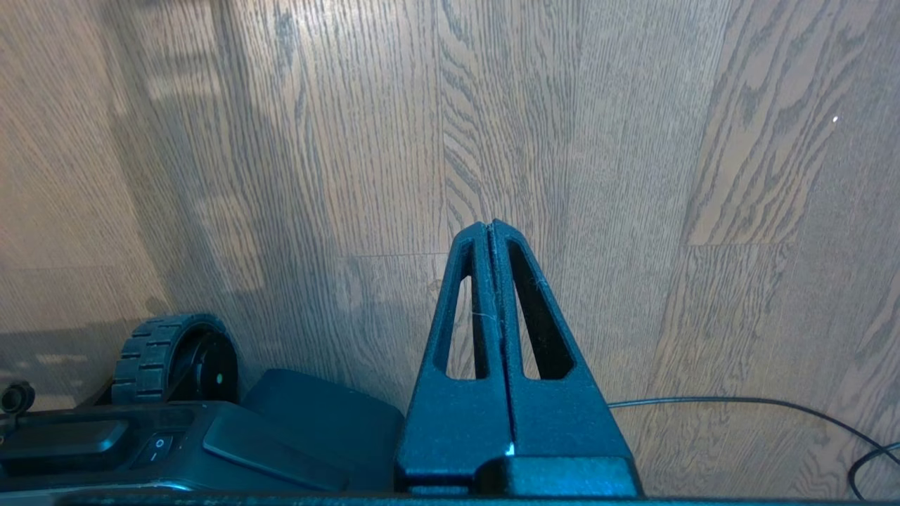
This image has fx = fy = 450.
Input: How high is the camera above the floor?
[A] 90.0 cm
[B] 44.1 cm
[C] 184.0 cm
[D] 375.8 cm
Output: B
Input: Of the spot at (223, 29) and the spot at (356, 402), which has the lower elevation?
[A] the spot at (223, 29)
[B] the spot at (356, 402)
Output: A
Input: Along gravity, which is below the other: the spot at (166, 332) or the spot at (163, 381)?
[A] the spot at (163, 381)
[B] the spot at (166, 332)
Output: B
